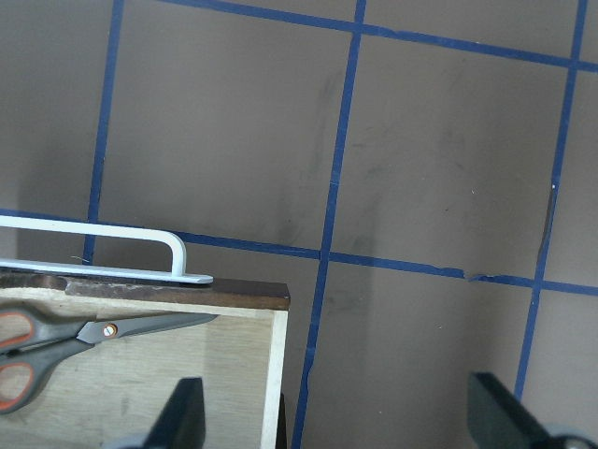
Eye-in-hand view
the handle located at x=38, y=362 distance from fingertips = 11 inches
